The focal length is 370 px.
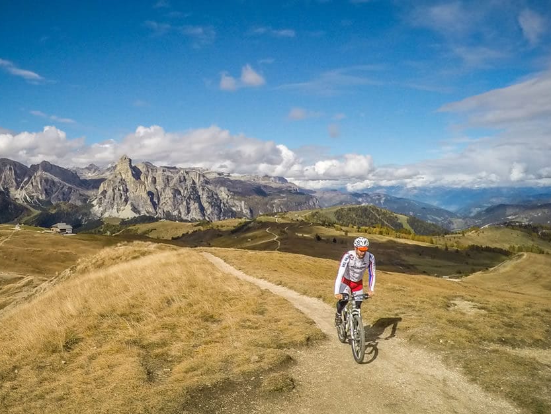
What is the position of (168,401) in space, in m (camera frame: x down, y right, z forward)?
(5.64, -3.11, 10.32)

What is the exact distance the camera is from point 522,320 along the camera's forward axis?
19.2 m

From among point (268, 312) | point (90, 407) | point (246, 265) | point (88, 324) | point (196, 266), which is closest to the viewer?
point (90, 407)

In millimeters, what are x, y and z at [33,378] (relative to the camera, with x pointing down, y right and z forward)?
(6103, -8571, 12263)

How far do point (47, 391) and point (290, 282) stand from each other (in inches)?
815

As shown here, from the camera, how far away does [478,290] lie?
50.8m

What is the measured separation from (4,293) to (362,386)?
7150cm

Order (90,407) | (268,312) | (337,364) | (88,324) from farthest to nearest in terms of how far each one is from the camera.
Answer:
(268,312)
(88,324)
(337,364)
(90,407)

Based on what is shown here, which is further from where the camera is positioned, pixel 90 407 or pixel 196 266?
pixel 196 266

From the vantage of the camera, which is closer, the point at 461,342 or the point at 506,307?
the point at 461,342

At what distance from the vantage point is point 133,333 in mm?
15976

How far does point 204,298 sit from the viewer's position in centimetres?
2157

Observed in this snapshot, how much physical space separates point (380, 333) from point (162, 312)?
1093 cm

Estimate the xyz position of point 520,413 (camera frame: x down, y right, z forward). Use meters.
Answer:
(5.57, 6.52, 10.33)

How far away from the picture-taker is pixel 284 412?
1003 centimetres

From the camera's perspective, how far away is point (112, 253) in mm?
47692

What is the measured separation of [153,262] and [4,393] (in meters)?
24.1

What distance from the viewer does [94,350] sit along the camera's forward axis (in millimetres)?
14168

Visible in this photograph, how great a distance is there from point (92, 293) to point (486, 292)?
148ft

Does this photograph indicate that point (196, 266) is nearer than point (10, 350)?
No

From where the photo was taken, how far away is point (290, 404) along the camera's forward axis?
1044 cm

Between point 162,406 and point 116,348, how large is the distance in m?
5.25

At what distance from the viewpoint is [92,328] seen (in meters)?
16.5
